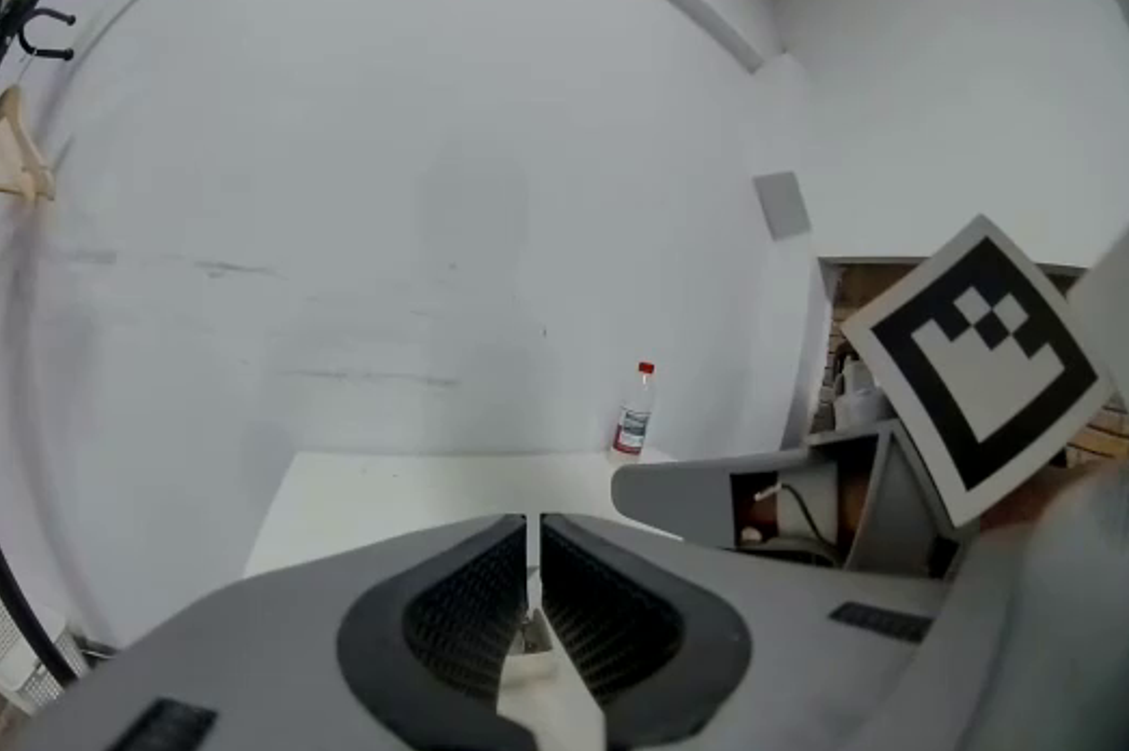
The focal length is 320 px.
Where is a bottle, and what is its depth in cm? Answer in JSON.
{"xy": [629, 437], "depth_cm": 64.4}
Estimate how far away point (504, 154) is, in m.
0.568
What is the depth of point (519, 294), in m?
0.616
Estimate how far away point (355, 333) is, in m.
0.501
